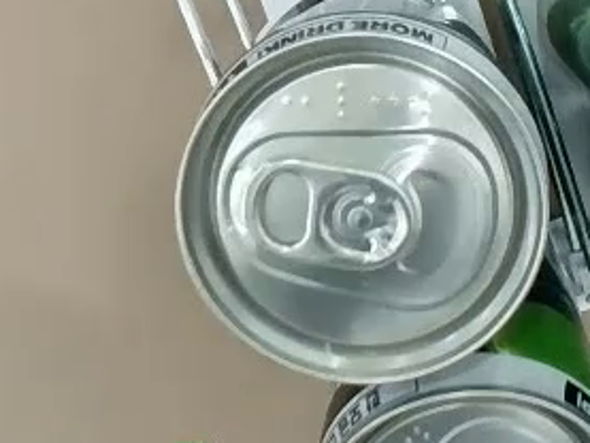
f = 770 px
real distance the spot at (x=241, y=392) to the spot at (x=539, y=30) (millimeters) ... 176
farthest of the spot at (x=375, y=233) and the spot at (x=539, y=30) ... spot at (x=539, y=30)
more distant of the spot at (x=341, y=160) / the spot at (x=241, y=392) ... spot at (x=241, y=392)
